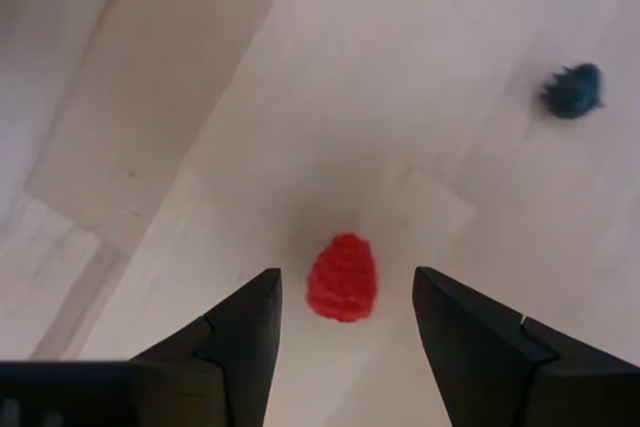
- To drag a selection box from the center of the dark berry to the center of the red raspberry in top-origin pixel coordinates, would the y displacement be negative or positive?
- Positive.
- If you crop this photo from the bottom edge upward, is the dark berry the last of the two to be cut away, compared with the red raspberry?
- Yes.
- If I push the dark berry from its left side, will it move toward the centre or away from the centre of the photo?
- Away from the centre.
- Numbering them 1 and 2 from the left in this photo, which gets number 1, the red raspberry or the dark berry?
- The red raspberry.
